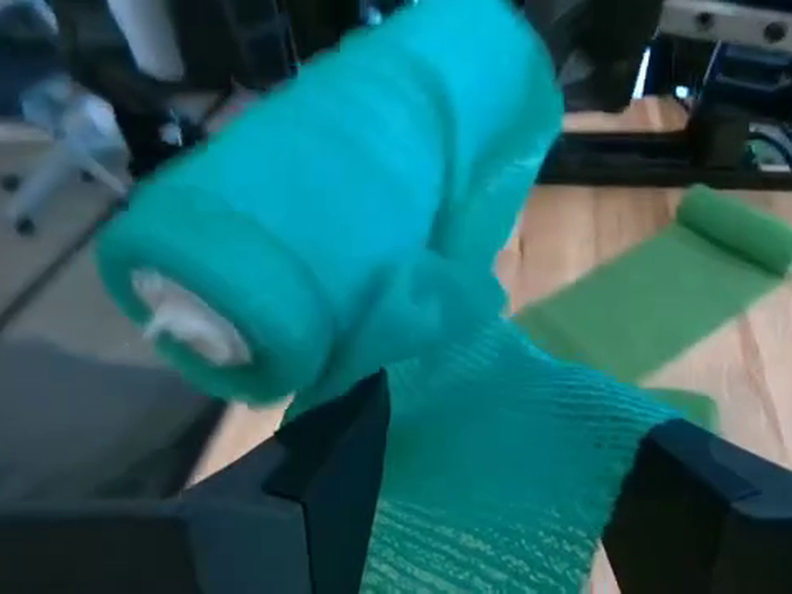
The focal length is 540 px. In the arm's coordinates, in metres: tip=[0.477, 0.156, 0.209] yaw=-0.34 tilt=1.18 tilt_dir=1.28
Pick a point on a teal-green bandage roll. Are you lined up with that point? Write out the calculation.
Teal-green bandage roll: pixel (339, 182)
Where the gripper would land if lowered vertically: below the image
Gap right in the image ≈ -0.021 m
Gap up in the image ≈ 0.013 m
Image right, in the arm's axes = (cos(yaw), sin(yaw)) = (cos(-0.34), sin(-0.34)) = (0.943, -0.333)
Image up, in the arm's axes = (-sin(yaw), cos(yaw)) = (0.333, 0.943)
Move = gap right × image right + gap up × image up = -0.021 × (0.943, -0.333) + 0.013 × (0.333, 0.943) = (-0.015, 0.019) m
Goal = tip + move = (0.477, 0.156) + (-0.015, 0.019) = (0.462, 0.175) m
Distance to move = √((-0.015)² + 0.019²) = 0.024 m
Lined up (within 0.02 m)? 0.024 ≥ 0.02, so no
